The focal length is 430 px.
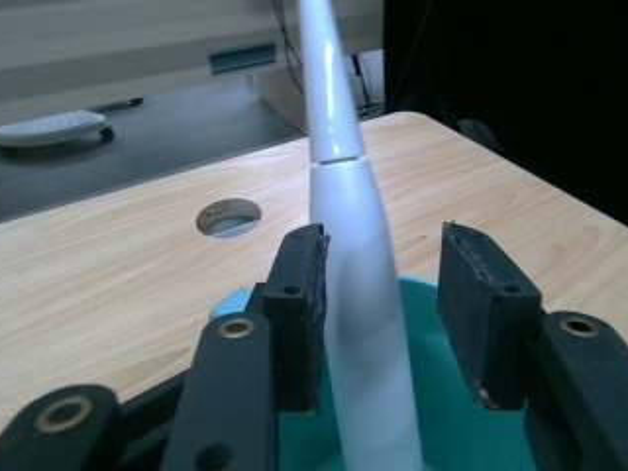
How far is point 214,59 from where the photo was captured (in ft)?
4.256

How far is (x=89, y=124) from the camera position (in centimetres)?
167.1

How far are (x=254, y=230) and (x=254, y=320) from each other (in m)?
0.250

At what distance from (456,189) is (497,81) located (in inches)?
41.02

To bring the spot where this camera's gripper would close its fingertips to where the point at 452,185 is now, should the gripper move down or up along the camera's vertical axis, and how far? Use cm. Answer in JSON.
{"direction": "up", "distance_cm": 5.0}

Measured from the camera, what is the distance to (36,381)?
0.231 m

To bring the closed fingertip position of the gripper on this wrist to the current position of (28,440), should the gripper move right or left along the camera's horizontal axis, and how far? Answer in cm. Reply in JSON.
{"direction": "left", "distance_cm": 5.0}

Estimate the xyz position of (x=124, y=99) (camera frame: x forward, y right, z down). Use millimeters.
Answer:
(1249, -540, -391)

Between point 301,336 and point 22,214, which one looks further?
point 22,214

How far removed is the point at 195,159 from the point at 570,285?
1.515 m

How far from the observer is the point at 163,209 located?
345 millimetres

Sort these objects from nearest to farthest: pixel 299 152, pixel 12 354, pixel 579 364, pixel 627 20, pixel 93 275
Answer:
pixel 579 364, pixel 12 354, pixel 93 275, pixel 299 152, pixel 627 20

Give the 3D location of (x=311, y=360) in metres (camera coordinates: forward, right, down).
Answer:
(0.076, 0.000, 0.022)

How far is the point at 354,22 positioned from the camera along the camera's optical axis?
1361 mm

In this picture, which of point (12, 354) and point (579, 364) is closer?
point (579, 364)

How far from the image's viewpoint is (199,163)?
62.86 inches

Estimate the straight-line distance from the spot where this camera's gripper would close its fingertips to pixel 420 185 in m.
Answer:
0.258

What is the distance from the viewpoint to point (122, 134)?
5.910ft

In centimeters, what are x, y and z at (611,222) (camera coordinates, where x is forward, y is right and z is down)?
(30.7, 22.5, -1.0)

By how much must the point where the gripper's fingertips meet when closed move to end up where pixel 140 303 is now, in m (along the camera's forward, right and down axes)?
(0.156, -0.123, 0.034)

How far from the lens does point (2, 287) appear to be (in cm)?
28.6

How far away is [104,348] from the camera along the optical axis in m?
0.245

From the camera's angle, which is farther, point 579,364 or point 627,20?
point 627,20

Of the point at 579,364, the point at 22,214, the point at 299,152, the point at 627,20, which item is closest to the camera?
the point at 579,364

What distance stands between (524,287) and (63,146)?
1.986 metres

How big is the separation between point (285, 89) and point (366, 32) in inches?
18.74
